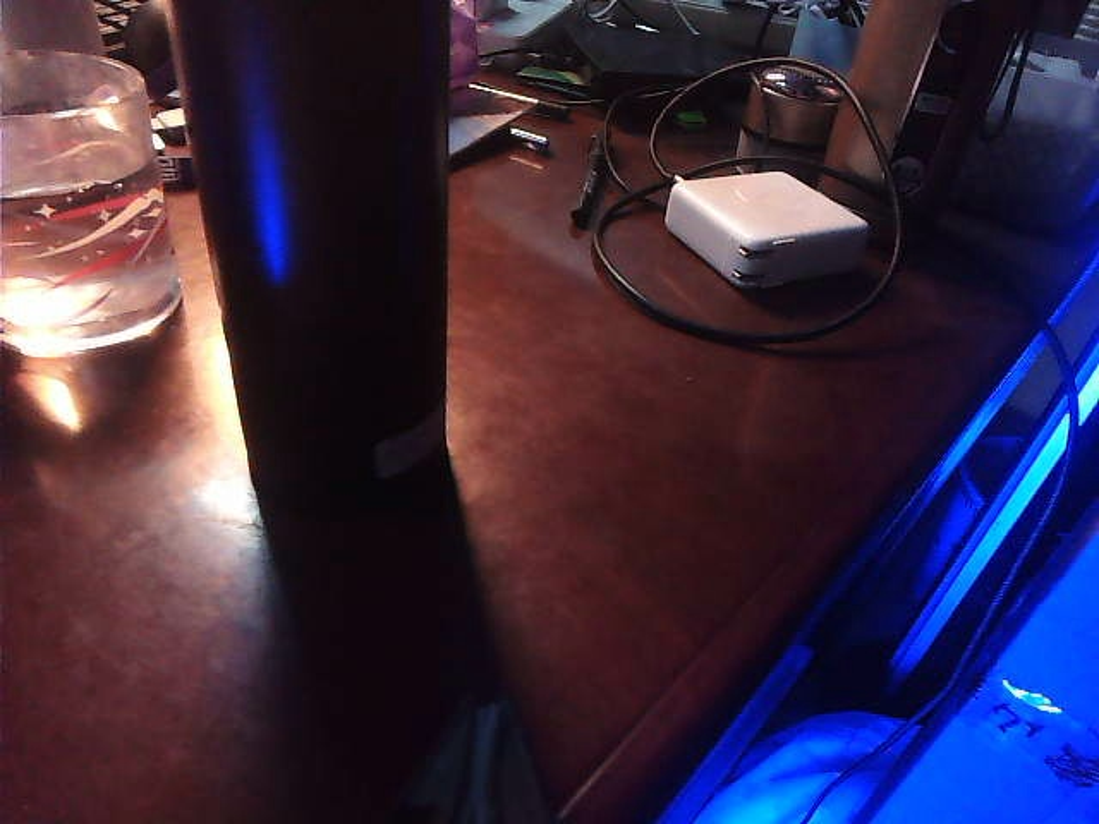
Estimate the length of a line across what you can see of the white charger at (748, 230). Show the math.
Real span ≈ 9.4 cm
Opposite edges: (678, 236), (865, 221)
Apparent span = √((865 − 678)² + (236 − 221)²) = 188 px
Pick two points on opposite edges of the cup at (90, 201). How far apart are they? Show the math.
Real span ≈ 11.0 cm
Opposite edges: (90, 55), (90, 349)
Apparent span = 349 − 55 = 294 px
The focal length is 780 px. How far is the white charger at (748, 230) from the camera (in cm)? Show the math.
Distance from the camera = focal length × real span / apparent span = 780 × 9.4 / 188 = 39.0 cm
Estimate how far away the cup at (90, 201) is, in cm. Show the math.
Distance from the camera = focal length × real span / apparent span = 780 × 11.0 / 294 = 29.2 cm
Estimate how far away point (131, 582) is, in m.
0.219
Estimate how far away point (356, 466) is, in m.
0.237
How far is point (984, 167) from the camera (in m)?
0.492
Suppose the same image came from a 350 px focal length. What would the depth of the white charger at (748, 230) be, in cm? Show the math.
Distance from the camera = focal length × real span / apparent span = 350 × 9.4 / 188 = 17.5 cm
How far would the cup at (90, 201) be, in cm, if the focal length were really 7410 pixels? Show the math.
Distance from the camera = focal length × real span / apparent span = 7410 × 11.0 / 294 = 277.2 cm
